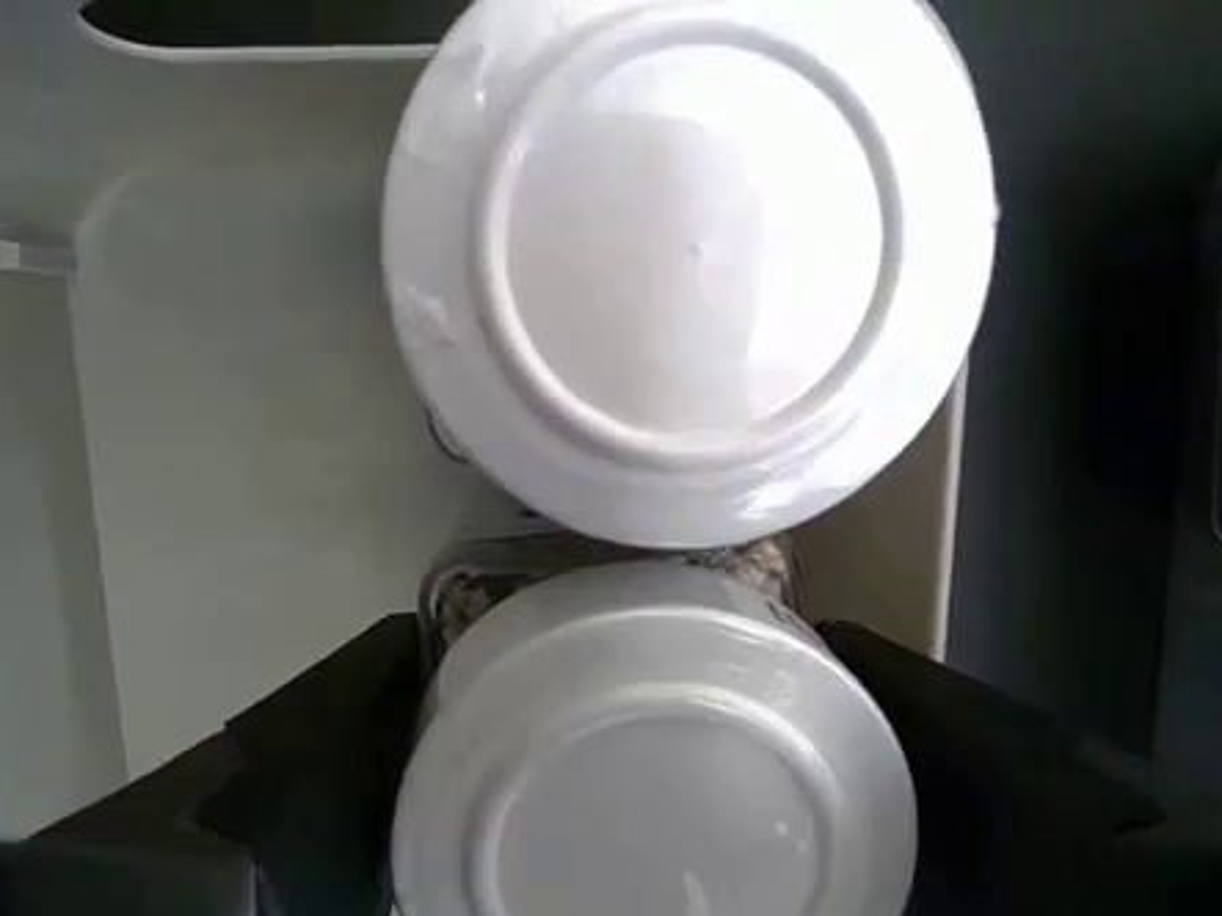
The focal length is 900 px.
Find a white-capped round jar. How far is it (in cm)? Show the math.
Position in the image: (652, 831)
Edges: (406, 776), (908, 776)
Size in pixels = 908 − 406 = 502 px
True size ≈ 4.4 cm
Distance from the camera = focal length × true size ÷ size in pixels = 900 × 4.4 ÷ 502 = 7.9 cm
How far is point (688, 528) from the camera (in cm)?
7.8
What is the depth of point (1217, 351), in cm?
17.9
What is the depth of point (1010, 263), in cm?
18.0
